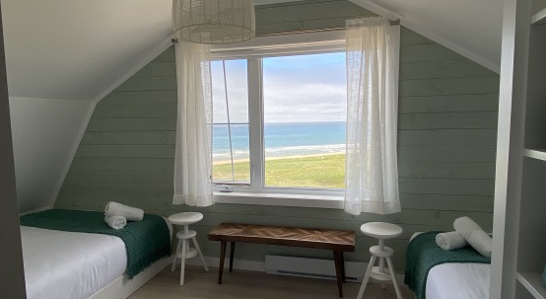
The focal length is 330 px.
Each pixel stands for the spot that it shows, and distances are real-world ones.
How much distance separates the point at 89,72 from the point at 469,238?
3.05 metres

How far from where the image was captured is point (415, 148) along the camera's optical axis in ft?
8.59

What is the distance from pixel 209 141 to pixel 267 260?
114cm

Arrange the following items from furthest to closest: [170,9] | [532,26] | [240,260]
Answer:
[240,260], [170,9], [532,26]

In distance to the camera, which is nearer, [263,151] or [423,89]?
[423,89]

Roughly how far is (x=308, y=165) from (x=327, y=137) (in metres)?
0.30

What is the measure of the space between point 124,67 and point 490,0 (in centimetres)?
276

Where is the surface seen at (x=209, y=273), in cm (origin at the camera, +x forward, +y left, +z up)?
(298, 57, -110)

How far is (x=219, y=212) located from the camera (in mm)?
3052

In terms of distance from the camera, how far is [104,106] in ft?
10.5

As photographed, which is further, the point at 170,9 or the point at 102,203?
the point at 102,203

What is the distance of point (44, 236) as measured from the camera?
8.27ft

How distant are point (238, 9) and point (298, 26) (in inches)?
52.4

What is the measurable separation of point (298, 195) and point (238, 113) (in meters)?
0.91

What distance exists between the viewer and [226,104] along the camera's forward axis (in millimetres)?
3067

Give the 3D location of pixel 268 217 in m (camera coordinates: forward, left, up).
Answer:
(2.96, 0.04, -0.60)

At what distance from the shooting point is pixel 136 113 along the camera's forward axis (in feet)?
10.3

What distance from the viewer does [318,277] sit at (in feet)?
9.30

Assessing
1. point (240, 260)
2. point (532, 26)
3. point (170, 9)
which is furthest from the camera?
point (240, 260)

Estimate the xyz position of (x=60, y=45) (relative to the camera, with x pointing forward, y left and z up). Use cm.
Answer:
(222, 143, 70)

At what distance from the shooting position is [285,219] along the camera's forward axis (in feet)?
9.61

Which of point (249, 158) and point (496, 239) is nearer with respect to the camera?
point (496, 239)

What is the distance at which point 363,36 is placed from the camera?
2503 millimetres
